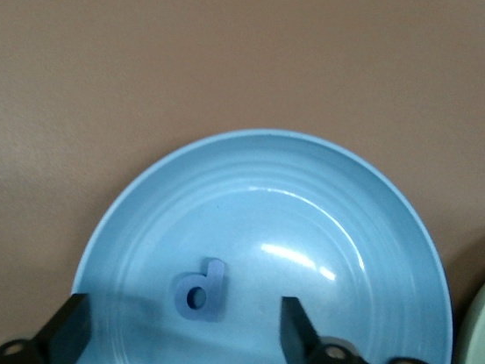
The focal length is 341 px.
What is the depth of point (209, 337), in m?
0.187
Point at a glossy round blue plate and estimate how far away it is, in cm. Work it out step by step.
Pixel: (380, 234)
Edges: (80, 261), (439, 261)
Apparent size = 439 - 80 = 359 px
Physical size ~ 18.6 cm
Depth = focal length * physical size / apparent size = 341 * 18.6 / 359 = 17.7 cm
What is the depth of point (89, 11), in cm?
20.3
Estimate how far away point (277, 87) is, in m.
0.212
